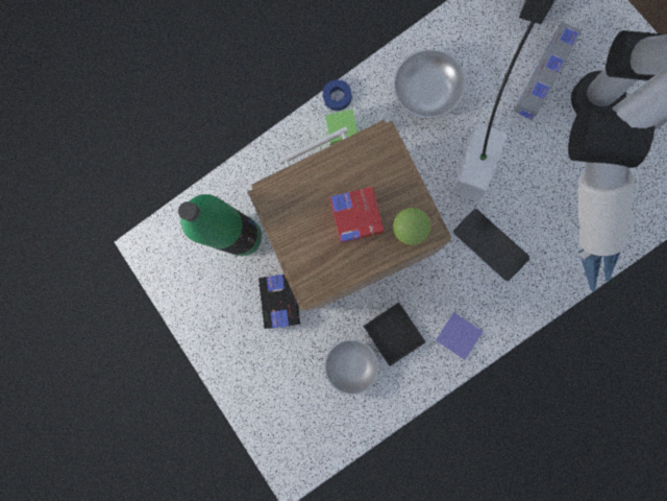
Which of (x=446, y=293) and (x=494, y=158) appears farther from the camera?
(x=446, y=293)

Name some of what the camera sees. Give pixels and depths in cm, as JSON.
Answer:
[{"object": "box", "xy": [547, 71], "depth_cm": 101.3}, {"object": "tray", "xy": [394, 334], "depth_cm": 102.4}, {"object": "bowl", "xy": [429, 84], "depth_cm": 107.1}, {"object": "phone", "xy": [491, 244], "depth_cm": 101.9}]

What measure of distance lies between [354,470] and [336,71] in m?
1.374

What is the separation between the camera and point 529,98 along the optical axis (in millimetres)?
1011

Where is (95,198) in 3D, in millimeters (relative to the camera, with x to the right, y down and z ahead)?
(-875, -190, 1804)

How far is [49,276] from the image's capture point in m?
1.790

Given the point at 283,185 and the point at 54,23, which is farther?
the point at 54,23

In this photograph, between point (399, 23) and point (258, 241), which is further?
point (399, 23)

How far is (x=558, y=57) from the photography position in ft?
3.327

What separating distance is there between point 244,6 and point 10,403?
1.669 metres

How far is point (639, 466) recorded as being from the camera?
153.4 cm

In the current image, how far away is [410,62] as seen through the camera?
3.467 feet

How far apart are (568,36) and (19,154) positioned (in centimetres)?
187.1

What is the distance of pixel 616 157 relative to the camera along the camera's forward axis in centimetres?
66.8

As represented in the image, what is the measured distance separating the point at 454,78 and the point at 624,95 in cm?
34.0

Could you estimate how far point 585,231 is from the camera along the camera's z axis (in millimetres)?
783

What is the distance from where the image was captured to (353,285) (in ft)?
2.708

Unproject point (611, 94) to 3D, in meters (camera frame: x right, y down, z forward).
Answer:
(0.535, -0.300, 0.945)
